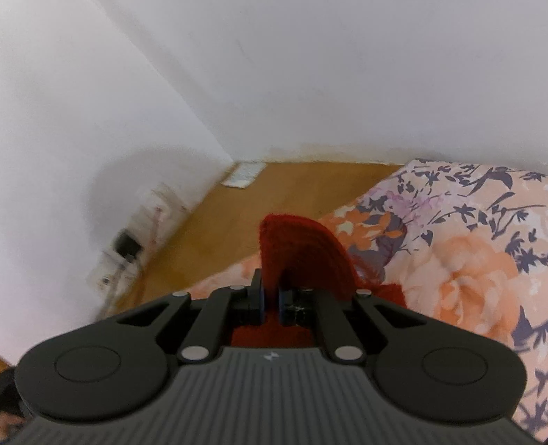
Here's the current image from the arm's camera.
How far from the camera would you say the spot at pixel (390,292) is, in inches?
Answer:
That's 6.3 in.
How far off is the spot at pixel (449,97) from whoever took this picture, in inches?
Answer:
Roughly 6.5 in.
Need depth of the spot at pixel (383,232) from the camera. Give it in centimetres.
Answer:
Approximately 22.4 cm.
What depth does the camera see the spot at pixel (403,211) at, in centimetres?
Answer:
Somewhere near 21.9 cm.
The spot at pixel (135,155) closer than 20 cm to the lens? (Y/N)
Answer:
N.
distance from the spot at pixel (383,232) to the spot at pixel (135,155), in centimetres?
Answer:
Close to 45.5 cm.
